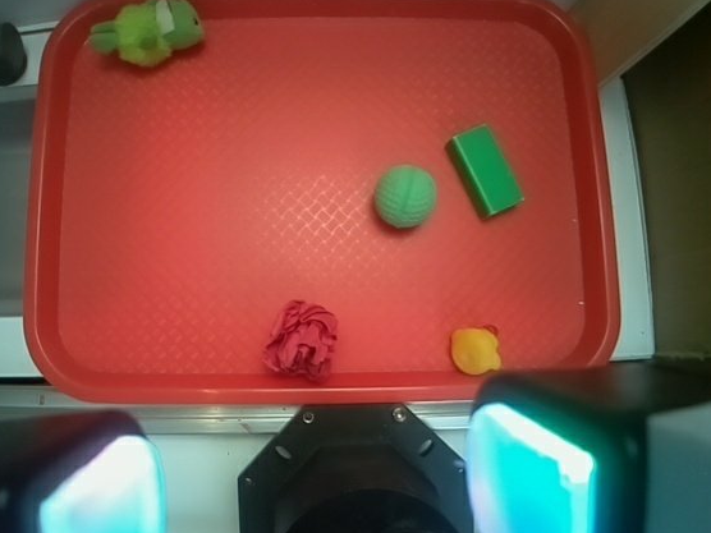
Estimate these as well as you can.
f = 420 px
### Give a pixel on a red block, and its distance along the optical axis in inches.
There isn't a red block in this view.

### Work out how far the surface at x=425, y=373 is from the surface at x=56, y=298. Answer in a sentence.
The vector from the surface at x=425, y=373 to the surface at x=56, y=298 has a length of 10.5 inches.

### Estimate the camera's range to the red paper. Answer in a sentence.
The photo places the red paper at a depth of 10.7 inches.

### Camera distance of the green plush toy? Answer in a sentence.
The camera is separated from the green plush toy by 11.4 inches.

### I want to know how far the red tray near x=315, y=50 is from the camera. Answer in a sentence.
The depth of the red tray near x=315, y=50 is 12.8 inches.

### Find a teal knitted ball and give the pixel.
x=406, y=196

